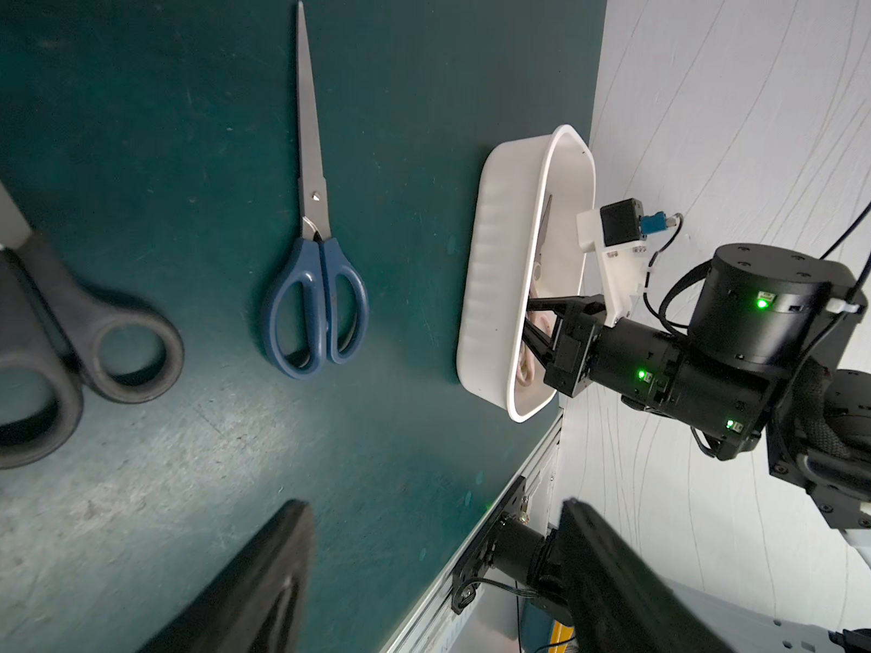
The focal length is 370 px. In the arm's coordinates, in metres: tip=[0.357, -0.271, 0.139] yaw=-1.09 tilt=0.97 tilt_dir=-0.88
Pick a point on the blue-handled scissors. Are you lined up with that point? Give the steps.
Blue-handled scissors: pixel (318, 262)
Where the gripper would land, going straight down: (205, 385)
Offset right in the picture: about 0.058 m
Offset up in the picture: about 0.046 m
Picture right, in the arm's axes = (cos(yaw), sin(yaw)) = (cos(-1.09), sin(-1.09)) = (0.462, -0.887)
Picture up, in the arm's axes = (-sin(yaw), cos(yaw)) = (0.887, 0.462)
Move = offset right * picture right + offset up * picture up = 0.058 * (0.462, -0.887) + 0.046 * (0.887, 0.462) = (0.068, -0.030) m
Goal = tip + move = (0.357, -0.271) + (0.068, -0.030) = (0.425, -0.301) m
Distance to move = sqrt(0.068^2 + (-0.030)^2) = 0.074 m
Lined up (within 0.02 m)? 0.074 >= 0.02, so no
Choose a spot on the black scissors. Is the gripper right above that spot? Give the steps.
Black scissors: pixel (24, 250)
Where the gripper would land, going straight down: (205, 385)
Offset right in the picture: about -0.044 m
Offset up in the picture: about 0.062 m
Picture right, in the arm's axes = (cos(yaw), sin(yaw)) = (cos(-1.09), sin(-1.09)) = (0.462, -0.887)
Picture up, in the arm's axes = (-sin(yaw), cos(yaw)) = (0.887, 0.462)
Move = offset right * picture right + offset up * picture up = -0.044 * (0.462, -0.887) + 0.062 * (0.887, 0.462) = (0.035, 0.068) m
Goal = tip + move = (0.357, -0.271) + (0.035, 0.068) = (0.392, -0.203) m
Distance to move = sqrt(0.035^2 + 0.068^2) = 0.076 m
Lined up (within 0.02 m)? 0.076 >= 0.02, so no
